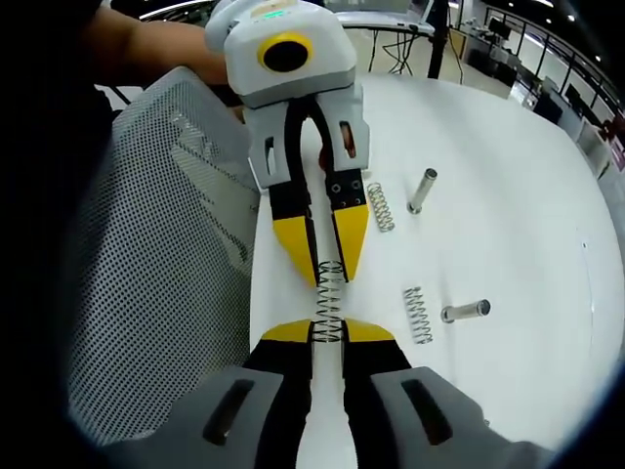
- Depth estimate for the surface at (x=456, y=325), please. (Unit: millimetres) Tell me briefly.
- Estimated at 145 mm.
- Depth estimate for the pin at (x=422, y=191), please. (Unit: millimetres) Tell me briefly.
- Estimated at 171 mm.
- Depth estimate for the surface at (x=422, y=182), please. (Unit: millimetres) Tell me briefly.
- Estimated at 164 mm.
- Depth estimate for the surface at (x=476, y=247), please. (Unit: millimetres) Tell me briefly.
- Estimated at 176 mm.
